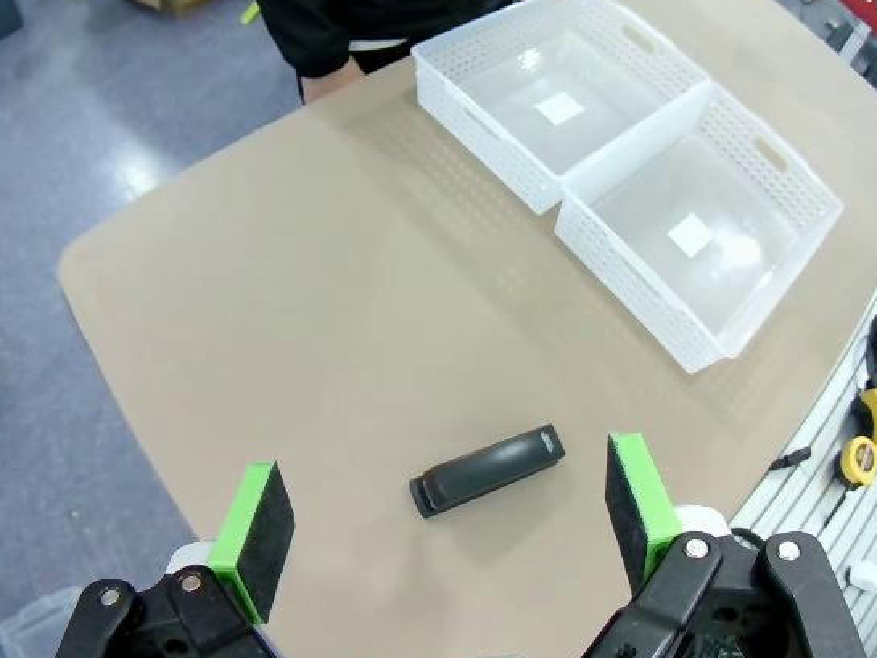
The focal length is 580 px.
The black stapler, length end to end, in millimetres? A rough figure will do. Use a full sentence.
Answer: The longest measurement of the black stapler is around 118 mm.
